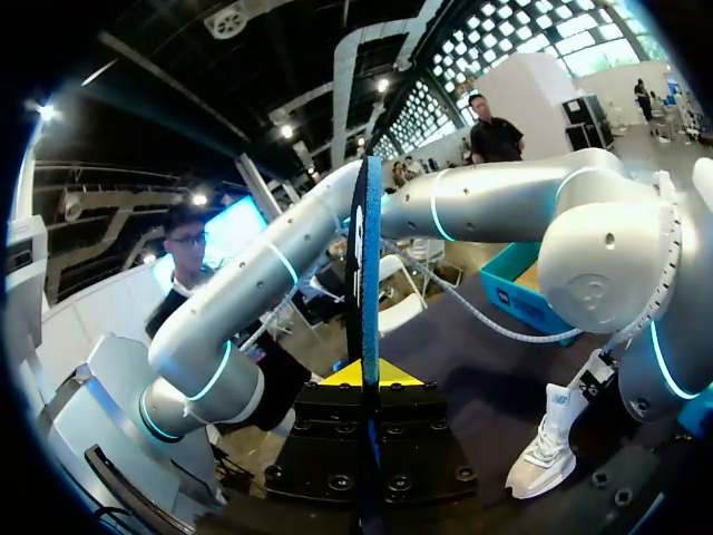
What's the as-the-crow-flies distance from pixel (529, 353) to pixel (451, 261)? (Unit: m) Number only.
2.66

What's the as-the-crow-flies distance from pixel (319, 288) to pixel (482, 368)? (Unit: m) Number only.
2.45

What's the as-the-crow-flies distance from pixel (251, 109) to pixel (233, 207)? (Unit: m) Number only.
4.31

